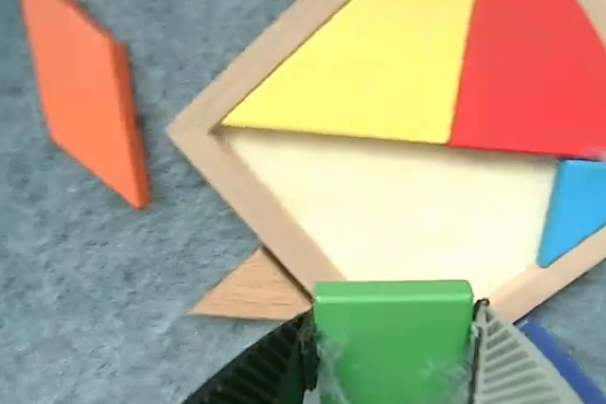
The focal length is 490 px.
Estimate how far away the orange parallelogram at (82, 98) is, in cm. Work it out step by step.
Physical size ≈ 2.7 cm
Edge pixels: (42, 107), (132, 88)
Apparent size = √((132 − 42)² + (107 − 88)²) = 92 px
Distance = focal length × physical size ÷ apparent size = 490 × 2.7 ÷ 92 = 14.4 cm
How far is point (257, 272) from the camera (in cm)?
16.3
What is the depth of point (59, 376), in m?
0.190
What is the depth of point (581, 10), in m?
0.136
